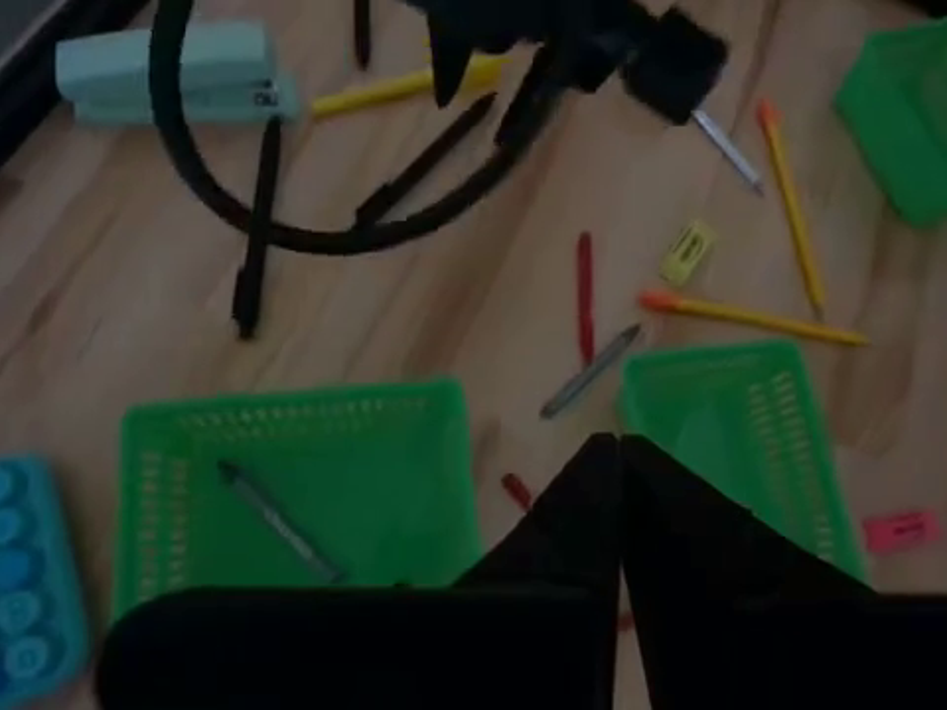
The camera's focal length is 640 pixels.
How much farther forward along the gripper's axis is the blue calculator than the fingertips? About 12.2 cm.
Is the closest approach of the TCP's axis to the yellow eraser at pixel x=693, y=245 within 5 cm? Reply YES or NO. NO.
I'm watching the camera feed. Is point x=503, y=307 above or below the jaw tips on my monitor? In the photo, point x=503, y=307 is above the jaw tips.
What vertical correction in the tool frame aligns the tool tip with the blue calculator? The blue calculator is 14.3 cm down.
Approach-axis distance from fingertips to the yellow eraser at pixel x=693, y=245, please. Around 34.8 cm forward.
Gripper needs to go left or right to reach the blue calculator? Left, judging by the image.
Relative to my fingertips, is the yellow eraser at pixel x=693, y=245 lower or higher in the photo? The yellow eraser at pixel x=693, y=245 is higher in the photo.
